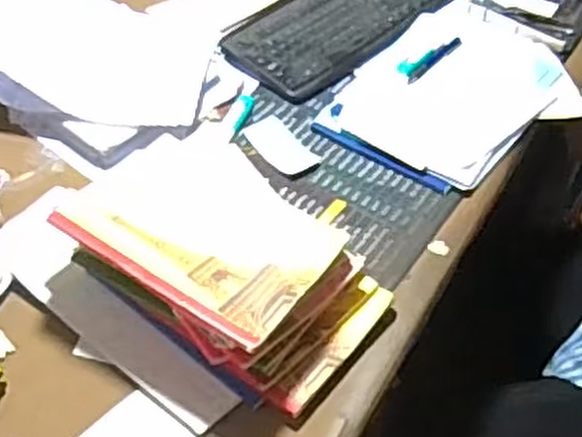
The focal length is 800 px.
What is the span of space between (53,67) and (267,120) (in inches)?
11.03

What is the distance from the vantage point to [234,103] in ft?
3.499

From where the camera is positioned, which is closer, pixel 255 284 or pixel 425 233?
pixel 255 284

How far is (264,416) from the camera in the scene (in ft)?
2.543

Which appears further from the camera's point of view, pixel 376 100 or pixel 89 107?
pixel 376 100

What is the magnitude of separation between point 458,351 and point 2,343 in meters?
0.872

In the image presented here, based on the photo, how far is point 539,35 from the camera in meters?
1.229

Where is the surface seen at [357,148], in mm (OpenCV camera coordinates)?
(88, -92, 1041)

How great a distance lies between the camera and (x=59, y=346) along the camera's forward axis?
831 millimetres

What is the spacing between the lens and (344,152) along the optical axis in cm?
103.6

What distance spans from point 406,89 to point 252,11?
0.876 ft

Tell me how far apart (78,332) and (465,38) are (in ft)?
2.383

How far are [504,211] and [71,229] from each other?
883 millimetres

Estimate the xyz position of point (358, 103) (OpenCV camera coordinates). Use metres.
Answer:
(0.093, -0.159, 1.088)

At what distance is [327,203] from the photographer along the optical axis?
0.974 metres

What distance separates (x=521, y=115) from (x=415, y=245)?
0.280 metres

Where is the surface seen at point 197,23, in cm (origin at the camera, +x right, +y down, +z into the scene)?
(-13.6, -28.4, 115.5)

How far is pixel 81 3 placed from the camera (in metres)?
1.153

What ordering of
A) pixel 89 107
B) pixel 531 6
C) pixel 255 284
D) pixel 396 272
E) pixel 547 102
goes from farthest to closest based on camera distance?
pixel 531 6 > pixel 547 102 > pixel 89 107 > pixel 396 272 > pixel 255 284

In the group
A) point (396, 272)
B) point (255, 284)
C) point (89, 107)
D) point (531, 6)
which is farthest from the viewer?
point (531, 6)

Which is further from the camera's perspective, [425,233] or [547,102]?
[547,102]

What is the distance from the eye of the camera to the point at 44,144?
39.89 inches

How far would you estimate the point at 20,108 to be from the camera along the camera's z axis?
103.8 cm
